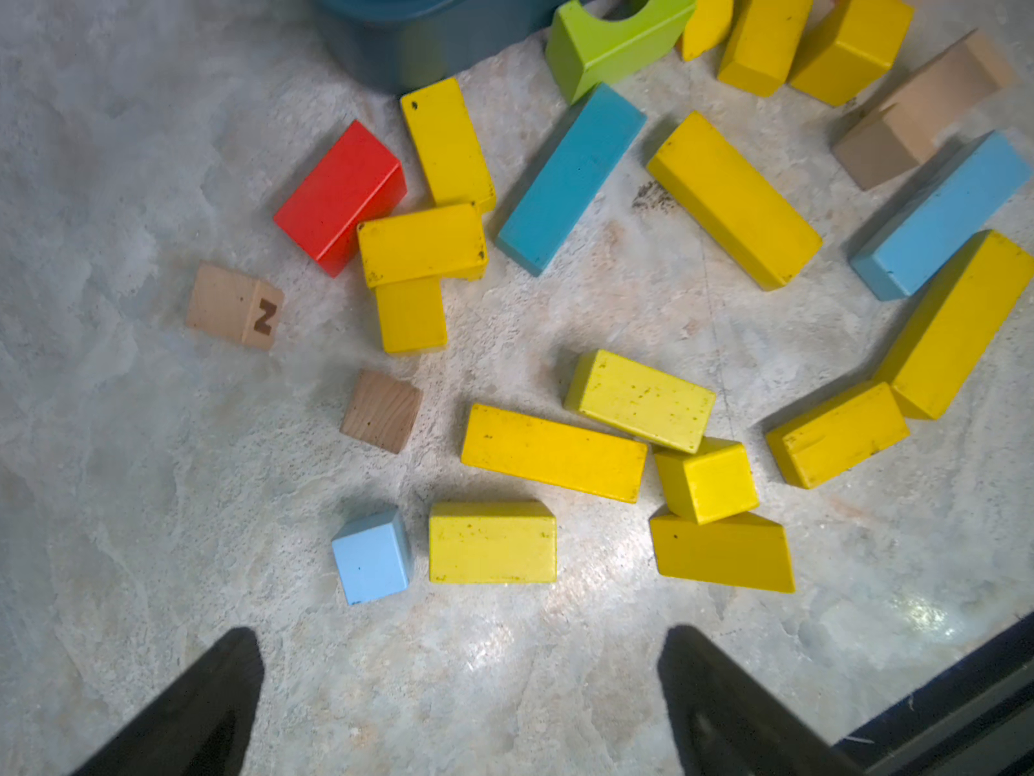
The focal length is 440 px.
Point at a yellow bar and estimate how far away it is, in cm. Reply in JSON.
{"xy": [517, 445], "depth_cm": 21.3}
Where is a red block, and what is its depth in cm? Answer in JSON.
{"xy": [353, 187], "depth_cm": 19.8}
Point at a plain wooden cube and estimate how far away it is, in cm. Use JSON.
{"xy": [384, 408], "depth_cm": 19.8}
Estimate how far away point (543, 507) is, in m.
0.214
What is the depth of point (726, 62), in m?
0.220
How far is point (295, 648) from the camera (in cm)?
22.5
